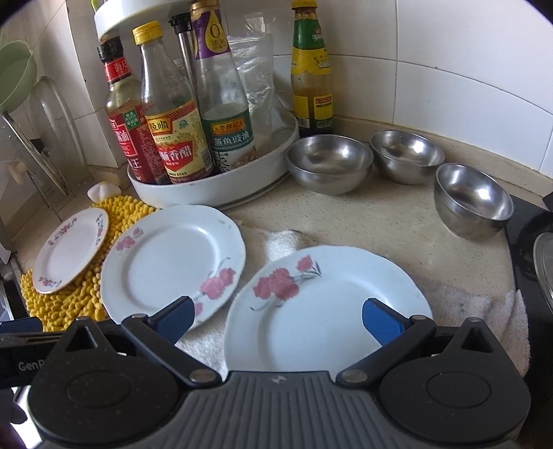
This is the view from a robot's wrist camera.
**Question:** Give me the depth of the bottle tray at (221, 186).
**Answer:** The range from the camera to the bottle tray at (221, 186) is 31.6cm.

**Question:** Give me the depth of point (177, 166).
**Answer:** The range from the camera to point (177, 166) is 29.7cm.

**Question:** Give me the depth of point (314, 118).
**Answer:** The range from the camera to point (314, 118) is 39.9cm.

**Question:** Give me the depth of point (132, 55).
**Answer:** The range from the camera to point (132, 55) is 25.9cm.

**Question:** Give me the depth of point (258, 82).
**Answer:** The range from the camera to point (258, 82) is 32.1cm.

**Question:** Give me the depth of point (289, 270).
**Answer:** The range from the camera to point (289, 270) is 24.4cm.

